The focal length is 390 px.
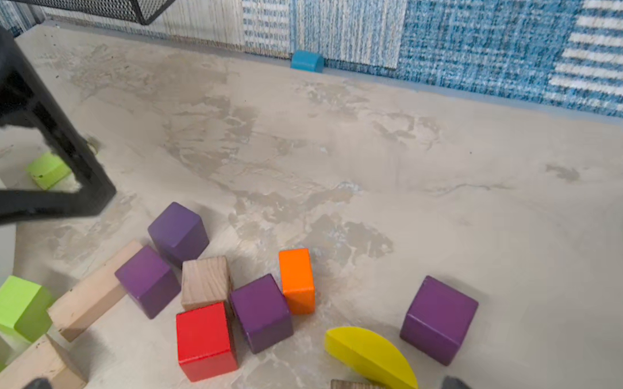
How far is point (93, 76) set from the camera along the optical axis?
1.521 ft

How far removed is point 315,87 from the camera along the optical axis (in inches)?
16.75

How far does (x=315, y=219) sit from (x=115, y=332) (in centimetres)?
16.6

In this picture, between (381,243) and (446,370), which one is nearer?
(446,370)

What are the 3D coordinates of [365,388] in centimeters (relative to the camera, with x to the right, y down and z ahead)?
(2.7, 9.8, 22.0)

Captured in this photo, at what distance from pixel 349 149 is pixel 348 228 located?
8.4cm

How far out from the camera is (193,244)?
280mm

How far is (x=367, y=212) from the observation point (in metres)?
0.32

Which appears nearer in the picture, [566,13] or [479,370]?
[479,370]

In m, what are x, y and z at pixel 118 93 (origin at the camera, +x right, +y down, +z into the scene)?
(-0.235, -0.114, 0.435)

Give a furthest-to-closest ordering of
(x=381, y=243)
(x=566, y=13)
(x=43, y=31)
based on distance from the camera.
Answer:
1. (x=43, y=31)
2. (x=566, y=13)
3. (x=381, y=243)

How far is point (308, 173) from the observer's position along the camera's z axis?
343 millimetres

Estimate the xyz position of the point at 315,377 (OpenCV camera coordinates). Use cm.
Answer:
(0.0, 10.2, 23.7)

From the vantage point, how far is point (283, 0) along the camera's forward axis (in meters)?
0.45

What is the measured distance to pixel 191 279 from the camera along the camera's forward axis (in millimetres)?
244

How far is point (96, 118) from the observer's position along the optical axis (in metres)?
0.41

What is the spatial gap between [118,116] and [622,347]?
0.45 metres

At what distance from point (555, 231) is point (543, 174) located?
5.4cm

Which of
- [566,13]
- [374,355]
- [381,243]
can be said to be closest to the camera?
[374,355]

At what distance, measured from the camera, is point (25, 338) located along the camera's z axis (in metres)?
0.23

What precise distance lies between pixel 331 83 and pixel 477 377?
290mm

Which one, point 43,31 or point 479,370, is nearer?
point 479,370
